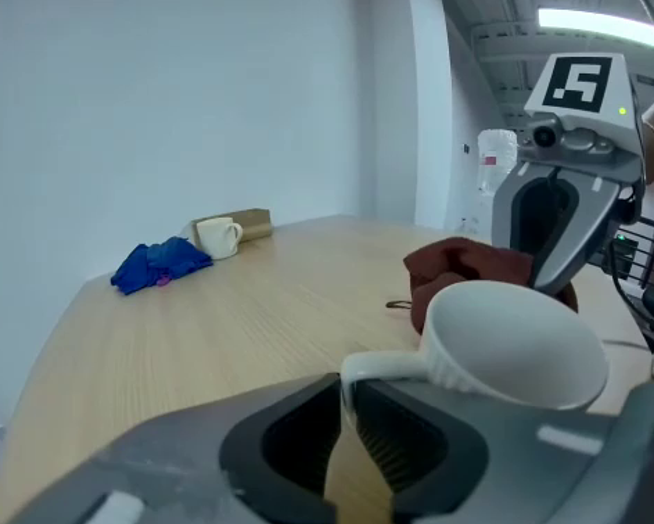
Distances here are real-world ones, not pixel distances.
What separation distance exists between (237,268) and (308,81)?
31.82 inches

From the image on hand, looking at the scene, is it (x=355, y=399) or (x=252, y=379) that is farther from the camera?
(x=252, y=379)

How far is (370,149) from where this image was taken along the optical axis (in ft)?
3.357

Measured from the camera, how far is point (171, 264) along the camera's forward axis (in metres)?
0.391

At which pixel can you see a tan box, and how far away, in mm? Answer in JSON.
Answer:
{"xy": [248, 222], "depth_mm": 608}

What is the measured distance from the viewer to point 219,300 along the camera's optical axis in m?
0.304

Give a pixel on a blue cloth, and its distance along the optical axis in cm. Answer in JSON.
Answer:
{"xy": [160, 262], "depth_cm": 37.8}

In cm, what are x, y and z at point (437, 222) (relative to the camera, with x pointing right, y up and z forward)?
(70.3, 25.6, 122.5)

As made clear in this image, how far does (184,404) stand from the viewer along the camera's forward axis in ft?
0.457

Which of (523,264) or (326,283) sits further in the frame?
(326,283)

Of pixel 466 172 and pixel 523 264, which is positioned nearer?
pixel 523 264

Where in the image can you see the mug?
(513,343)

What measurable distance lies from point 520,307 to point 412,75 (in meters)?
1.186

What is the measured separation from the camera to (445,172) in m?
1.154

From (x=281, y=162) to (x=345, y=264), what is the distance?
55.4cm

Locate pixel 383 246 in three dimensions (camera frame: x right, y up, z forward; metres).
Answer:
(0.138, 0.040, 0.503)

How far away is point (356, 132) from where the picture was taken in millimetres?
934

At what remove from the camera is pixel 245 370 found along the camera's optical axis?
177 mm

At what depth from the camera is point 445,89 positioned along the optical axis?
36.93 inches

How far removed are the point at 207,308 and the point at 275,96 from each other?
769mm
